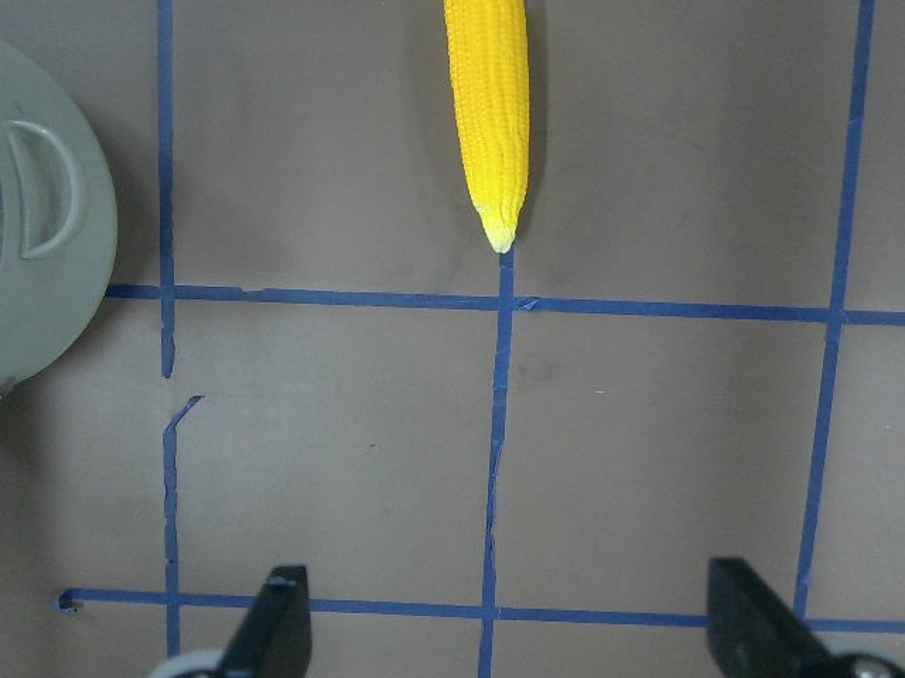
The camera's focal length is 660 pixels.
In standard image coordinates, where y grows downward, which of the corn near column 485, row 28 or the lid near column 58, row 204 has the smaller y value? The corn
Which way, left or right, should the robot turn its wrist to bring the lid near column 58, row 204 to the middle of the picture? Left
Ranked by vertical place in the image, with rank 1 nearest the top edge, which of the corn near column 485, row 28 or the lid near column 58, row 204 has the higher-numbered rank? The lid
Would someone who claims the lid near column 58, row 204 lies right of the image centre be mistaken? Yes
